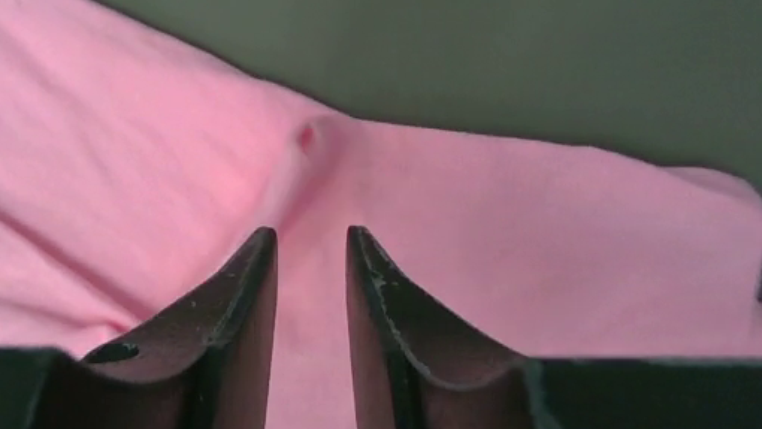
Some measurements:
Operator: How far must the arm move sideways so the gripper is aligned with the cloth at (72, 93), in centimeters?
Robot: left: 10.8 cm
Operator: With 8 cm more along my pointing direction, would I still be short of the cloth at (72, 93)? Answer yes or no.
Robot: yes
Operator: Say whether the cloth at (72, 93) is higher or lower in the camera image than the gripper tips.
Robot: higher
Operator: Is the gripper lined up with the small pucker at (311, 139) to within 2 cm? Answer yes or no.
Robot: no
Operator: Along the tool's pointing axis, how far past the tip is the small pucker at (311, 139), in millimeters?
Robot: 70 mm
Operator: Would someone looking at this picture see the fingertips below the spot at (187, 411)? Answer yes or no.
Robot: no
